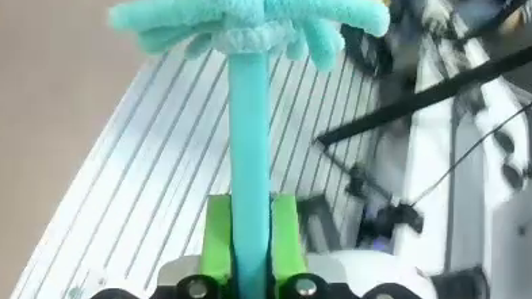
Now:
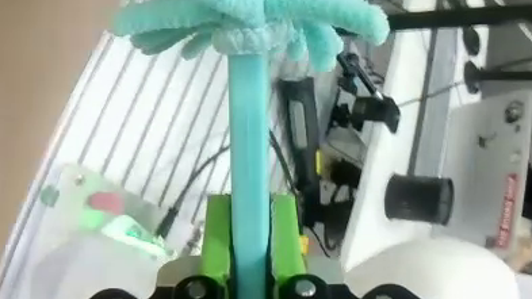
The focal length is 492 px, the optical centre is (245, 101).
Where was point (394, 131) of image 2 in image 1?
[420, 232]
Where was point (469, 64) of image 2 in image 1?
[507, 166]
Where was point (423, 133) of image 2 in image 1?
[455, 233]
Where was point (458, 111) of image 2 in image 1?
[497, 208]
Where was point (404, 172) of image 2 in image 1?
[438, 272]
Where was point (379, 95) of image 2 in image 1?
[396, 200]
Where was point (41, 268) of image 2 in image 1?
out of view
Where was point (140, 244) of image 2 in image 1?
out of view
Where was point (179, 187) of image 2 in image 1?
hidden
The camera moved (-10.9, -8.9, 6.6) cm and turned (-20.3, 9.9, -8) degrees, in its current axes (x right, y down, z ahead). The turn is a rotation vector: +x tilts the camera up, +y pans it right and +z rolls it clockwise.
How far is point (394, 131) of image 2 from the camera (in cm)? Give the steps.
Same point in image 1: (420, 232)
Lens distortion: too large to triangulate
Depth ≈ 79.4 cm
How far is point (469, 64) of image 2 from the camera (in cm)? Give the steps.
Same point in image 1: (507, 166)
Lens distortion: too large to triangulate
Depth ≈ 117.0 cm
